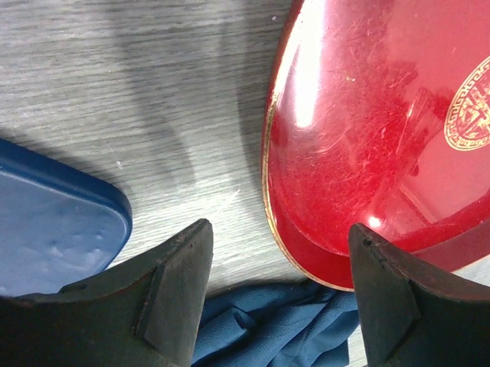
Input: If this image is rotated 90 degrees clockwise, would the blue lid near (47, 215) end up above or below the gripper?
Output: Above.
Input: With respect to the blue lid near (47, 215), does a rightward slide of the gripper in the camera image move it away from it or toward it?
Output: Away from it.
